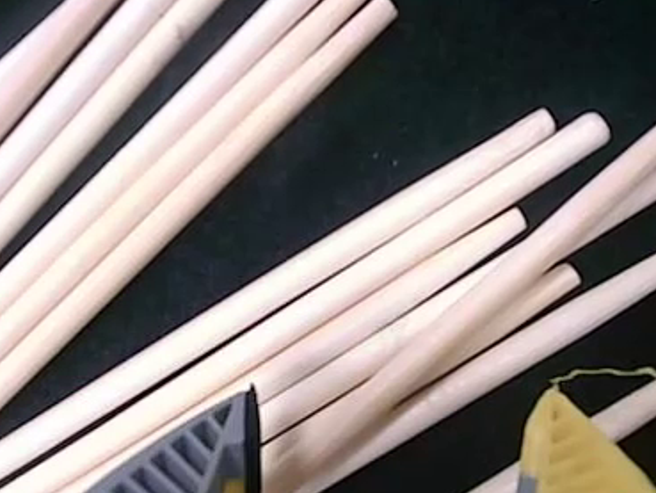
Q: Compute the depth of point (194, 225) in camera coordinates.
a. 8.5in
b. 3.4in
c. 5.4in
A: c.
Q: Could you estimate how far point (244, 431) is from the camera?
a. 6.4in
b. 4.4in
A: b.
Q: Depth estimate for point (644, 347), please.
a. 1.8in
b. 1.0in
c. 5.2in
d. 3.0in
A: c.
